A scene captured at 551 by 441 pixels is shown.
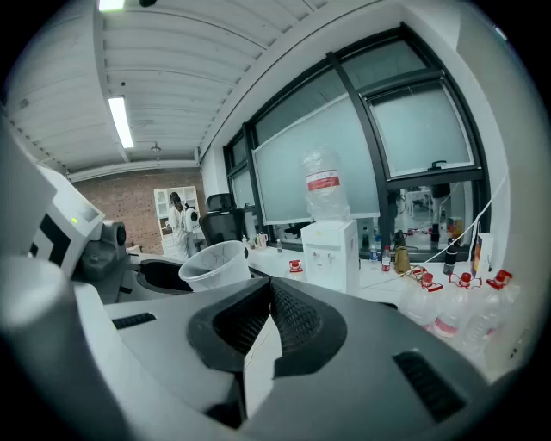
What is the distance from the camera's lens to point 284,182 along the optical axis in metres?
1.69

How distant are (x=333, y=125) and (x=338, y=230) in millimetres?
1100

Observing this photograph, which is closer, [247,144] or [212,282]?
[212,282]

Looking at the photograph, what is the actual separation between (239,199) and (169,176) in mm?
2025

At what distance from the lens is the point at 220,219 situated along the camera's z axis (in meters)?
1.32

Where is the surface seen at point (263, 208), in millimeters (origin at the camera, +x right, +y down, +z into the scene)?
(-176, -142, 2102)

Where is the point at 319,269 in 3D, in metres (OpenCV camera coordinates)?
(0.308, 0.352, 0.828)

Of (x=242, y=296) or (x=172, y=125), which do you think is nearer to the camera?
(x=242, y=296)

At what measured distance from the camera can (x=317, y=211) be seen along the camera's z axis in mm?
801

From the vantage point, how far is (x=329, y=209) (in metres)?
0.76

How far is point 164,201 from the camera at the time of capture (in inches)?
95.83

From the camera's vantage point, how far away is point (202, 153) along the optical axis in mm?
2812

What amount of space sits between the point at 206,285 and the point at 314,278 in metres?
0.89

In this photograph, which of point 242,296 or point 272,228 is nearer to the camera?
point 242,296

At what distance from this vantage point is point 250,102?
1.49 metres

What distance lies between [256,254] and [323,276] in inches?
48.20

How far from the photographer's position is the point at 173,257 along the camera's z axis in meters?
2.11
